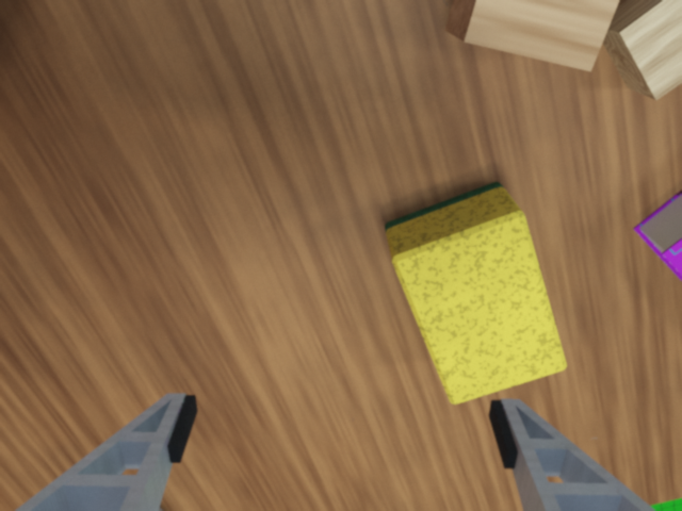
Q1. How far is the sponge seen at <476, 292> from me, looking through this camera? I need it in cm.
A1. Approximately 24.8 cm.

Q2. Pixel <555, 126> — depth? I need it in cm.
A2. It's roughly 25.4 cm from the lens.

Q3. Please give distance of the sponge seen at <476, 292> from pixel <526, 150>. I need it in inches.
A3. approx 2.7 in

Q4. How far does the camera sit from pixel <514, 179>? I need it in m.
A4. Depth: 0.265 m.

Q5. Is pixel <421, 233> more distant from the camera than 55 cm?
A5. nope

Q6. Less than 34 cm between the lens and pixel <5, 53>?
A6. yep

